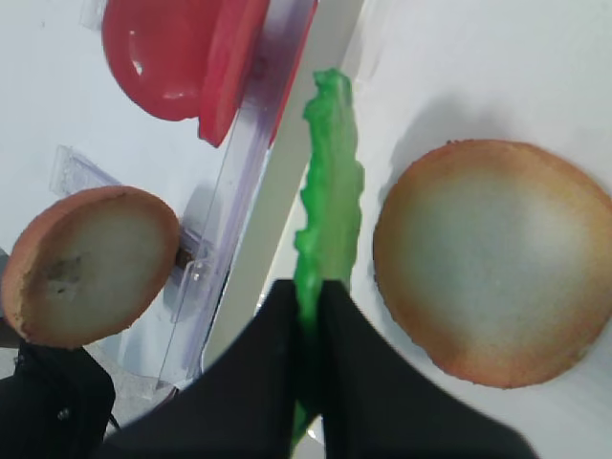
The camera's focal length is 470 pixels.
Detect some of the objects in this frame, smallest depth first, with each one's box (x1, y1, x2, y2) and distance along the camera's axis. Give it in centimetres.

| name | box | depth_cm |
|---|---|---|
| round bread bun | [373, 141, 612, 388] | 18.1 |
| clear plastic container | [346, 0, 612, 459] | 21.0 |
| red plastic object | [102, 0, 270, 146] | 21.1 |
| round bread bun | [2, 186, 179, 349] | 24.2 |
| clear plastic container | [0, 0, 317, 383] | 36.0 |

